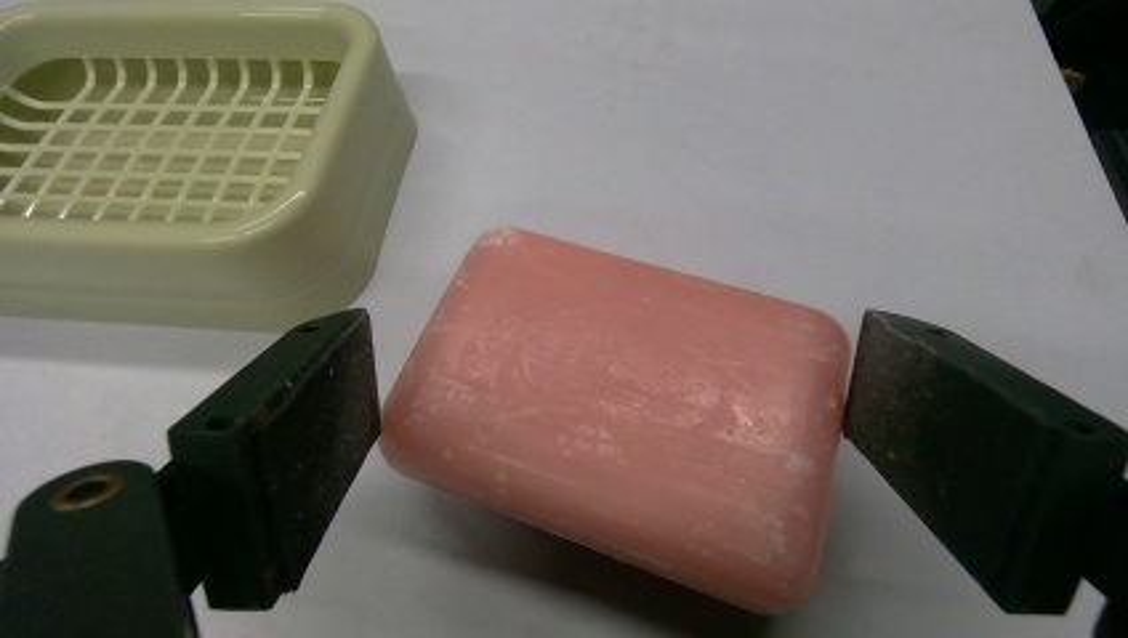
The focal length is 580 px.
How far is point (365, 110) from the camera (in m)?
0.144
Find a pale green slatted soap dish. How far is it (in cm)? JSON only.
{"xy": [208, 126], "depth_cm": 15.9}
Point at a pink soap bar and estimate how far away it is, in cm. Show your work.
Pixel: (615, 394)
Opposite edges: (429, 322), (831, 479)
Size in the image = sqrt((831 - 429)^2 + (479 - 322)^2) = 432 px
Physical size ≈ 6.1 cm
Distance from the camera = focal length * physical size / size in the image = 580 * 6.1 / 432 = 8.2 cm
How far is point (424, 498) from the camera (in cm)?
12.0
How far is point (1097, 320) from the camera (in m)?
0.133
